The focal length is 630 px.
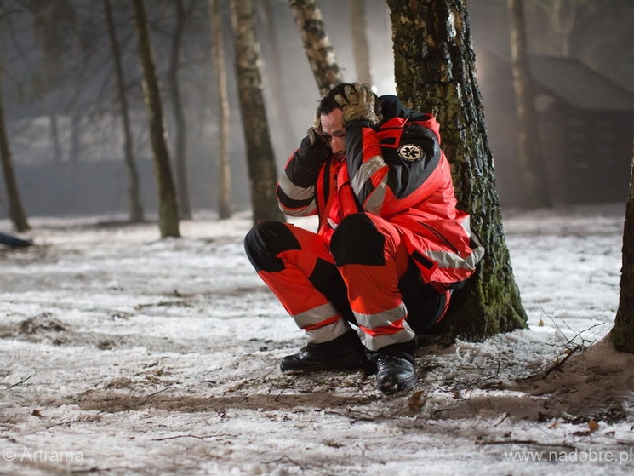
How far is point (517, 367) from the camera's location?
2768 millimetres

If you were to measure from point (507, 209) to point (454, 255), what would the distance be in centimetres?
1651

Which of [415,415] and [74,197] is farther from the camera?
[74,197]

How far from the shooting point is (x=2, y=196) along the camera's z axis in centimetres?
3541

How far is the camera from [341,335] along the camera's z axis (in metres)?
3.02

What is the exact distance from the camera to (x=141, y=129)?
33.7 metres

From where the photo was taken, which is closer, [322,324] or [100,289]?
[322,324]

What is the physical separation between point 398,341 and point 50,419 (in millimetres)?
1483

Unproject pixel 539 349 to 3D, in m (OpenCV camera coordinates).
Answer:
(1.06, 0.53, 2.99)

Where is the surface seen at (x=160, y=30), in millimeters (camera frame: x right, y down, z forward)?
(-4186, -5552, 16993)

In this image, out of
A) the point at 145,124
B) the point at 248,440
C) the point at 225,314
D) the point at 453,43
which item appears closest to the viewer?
the point at 248,440

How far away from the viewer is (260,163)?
10403 mm

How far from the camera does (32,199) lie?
1370 inches

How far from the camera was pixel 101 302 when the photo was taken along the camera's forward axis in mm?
5375

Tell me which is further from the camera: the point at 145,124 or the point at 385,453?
the point at 145,124

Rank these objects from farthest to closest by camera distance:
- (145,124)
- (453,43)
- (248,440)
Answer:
1. (145,124)
2. (453,43)
3. (248,440)

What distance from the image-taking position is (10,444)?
2.11 m

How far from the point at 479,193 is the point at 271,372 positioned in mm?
1375

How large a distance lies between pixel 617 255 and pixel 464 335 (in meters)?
4.87

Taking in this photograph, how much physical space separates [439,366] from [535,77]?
2030 cm

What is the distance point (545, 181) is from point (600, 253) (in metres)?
10.1

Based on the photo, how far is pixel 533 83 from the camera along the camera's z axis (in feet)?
69.4

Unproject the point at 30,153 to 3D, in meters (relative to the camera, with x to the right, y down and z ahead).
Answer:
(-16.24, -4.77, 36.09)
